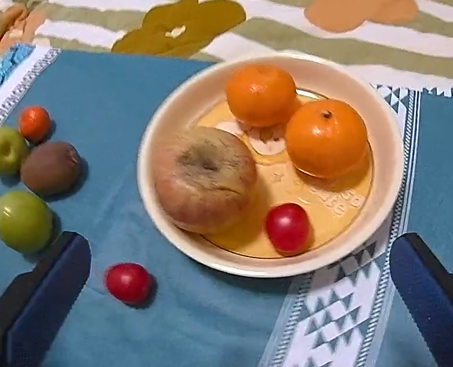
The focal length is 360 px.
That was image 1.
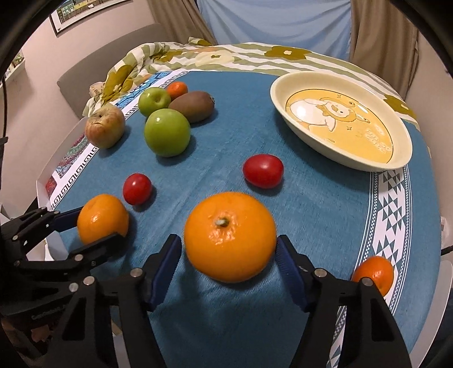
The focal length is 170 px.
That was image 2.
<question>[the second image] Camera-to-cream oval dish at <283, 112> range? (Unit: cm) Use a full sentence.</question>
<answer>Looking through the camera, the cream oval dish at <283, 112> is about 14.9 cm away.</answer>
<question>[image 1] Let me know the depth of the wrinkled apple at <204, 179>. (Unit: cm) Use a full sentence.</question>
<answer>Looking through the camera, the wrinkled apple at <204, 179> is about 21.5 cm away.</answer>
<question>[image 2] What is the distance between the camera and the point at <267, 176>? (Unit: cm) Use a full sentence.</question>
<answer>The depth of the point at <267, 176> is 13.5 cm.</answer>
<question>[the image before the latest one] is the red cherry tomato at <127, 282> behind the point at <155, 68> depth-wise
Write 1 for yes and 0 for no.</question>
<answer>0</answer>
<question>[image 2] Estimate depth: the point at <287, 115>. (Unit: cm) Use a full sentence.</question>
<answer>The camera is separated from the point at <287, 115> by 14.5 cm.</answer>
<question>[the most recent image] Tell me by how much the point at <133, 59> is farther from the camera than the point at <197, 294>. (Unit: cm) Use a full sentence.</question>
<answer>The range offset of the point at <133, 59> beyond the point at <197, 294> is 58.1 cm.</answer>
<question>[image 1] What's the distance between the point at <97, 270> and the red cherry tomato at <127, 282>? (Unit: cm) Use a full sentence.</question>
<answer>The 3D distance between the point at <97, 270> and the red cherry tomato at <127, 282> comes to 4.7 cm.</answer>
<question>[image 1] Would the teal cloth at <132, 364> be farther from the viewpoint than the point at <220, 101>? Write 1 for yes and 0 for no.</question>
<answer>0</answer>
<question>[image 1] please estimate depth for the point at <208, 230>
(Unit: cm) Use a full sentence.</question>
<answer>The point at <208, 230> sits 22.6 cm from the camera.</answer>
